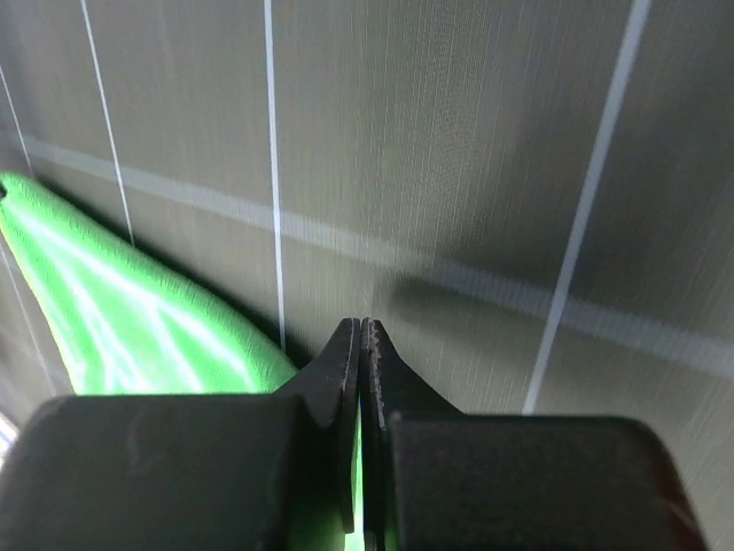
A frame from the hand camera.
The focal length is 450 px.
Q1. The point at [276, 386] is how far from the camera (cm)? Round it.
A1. 19 centimetres.

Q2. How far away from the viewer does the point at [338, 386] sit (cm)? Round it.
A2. 9 centimetres.

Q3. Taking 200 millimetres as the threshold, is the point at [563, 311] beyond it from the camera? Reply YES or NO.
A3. NO.

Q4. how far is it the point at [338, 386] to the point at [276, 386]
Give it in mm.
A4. 113 millimetres.

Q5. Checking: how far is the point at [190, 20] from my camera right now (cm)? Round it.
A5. 16 centimetres.

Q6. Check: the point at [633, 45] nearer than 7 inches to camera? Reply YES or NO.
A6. YES.

